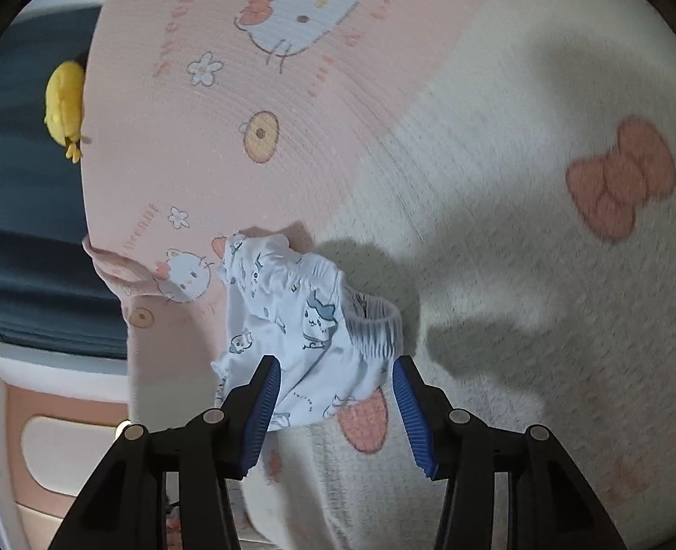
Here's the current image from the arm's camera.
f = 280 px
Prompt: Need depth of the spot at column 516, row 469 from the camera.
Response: around 5.8 cm

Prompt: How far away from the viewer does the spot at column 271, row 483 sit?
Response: around 30.5 cm

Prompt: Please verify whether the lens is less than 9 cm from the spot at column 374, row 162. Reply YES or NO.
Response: NO

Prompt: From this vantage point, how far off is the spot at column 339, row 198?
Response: around 23.9 cm

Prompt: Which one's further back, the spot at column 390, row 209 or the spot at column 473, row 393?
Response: the spot at column 390, row 209

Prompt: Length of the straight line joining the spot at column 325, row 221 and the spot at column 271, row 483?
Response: around 34.9 cm

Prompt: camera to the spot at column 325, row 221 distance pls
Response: around 25.6 cm

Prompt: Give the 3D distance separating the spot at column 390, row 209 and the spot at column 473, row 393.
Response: around 12.6 cm

